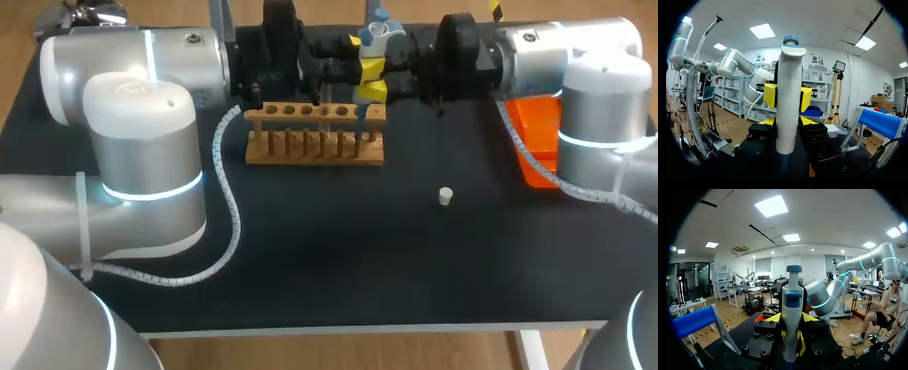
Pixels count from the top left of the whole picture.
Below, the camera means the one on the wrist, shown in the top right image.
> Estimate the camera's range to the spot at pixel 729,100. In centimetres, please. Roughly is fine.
263 centimetres
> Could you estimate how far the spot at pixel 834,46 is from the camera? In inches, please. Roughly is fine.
80 inches
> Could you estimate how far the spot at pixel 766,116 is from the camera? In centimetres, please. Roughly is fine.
194 centimetres
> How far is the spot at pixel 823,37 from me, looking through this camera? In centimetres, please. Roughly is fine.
176 centimetres
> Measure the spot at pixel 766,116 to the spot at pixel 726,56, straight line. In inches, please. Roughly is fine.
73 inches
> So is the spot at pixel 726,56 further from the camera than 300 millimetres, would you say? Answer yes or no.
Yes
